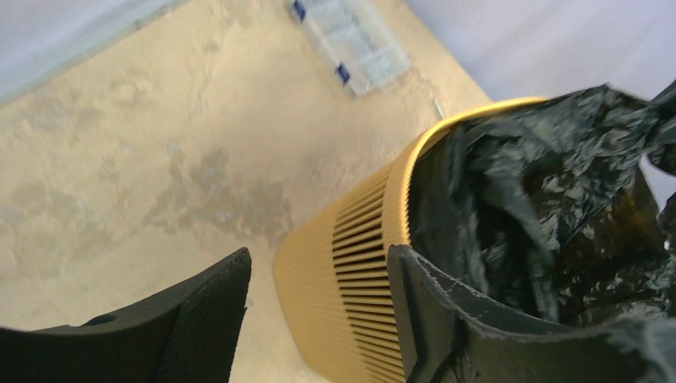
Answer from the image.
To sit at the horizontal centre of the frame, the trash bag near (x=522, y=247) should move left.
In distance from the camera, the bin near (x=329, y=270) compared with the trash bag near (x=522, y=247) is farther.
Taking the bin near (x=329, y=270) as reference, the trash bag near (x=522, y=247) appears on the right side in the photo.
